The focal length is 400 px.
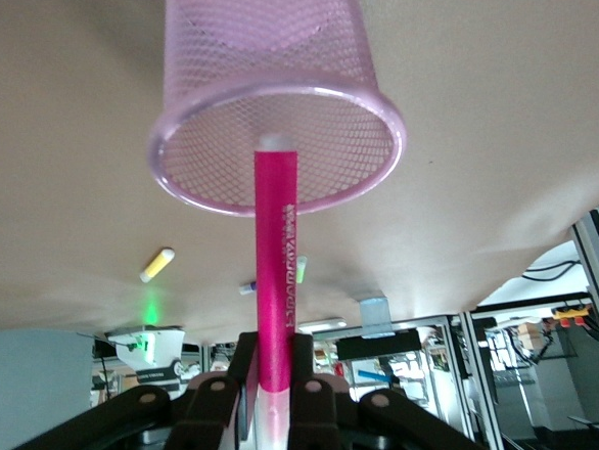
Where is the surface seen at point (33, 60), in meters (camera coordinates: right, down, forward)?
(-0.137, -0.085, 0.202)

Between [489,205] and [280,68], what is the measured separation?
1.472 feet

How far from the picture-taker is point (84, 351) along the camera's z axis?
1221mm

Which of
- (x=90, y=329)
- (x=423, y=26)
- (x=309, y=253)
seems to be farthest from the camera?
(x=90, y=329)

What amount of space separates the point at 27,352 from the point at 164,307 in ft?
1.437

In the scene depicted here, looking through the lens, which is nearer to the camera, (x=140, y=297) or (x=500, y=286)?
(x=140, y=297)

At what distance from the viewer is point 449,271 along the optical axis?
0.849 m

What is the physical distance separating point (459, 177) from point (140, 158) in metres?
0.300

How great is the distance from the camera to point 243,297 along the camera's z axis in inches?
33.58

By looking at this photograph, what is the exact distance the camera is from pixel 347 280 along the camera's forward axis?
32.54 inches

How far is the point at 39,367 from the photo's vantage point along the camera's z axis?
41.08 inches

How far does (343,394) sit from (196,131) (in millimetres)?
115

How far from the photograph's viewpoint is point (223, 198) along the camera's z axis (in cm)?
17.3

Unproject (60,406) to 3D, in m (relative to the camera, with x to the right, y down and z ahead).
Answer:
(-0.664, 0.505, 1.097)

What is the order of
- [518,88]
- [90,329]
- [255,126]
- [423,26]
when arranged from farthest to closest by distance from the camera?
[90,329] → [518,88] → [423,26] → [255,126]

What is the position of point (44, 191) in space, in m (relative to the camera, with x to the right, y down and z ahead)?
(-0.216, -0.028, 0.332)

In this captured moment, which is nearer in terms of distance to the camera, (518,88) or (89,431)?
(89,431)

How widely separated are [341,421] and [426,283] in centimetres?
90.2

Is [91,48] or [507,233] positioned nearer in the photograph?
[91,48]

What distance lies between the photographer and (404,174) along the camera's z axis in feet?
1.241

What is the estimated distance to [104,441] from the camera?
0.094m

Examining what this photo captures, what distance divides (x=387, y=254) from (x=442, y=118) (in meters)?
0.381

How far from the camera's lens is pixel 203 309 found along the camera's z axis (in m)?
0.949
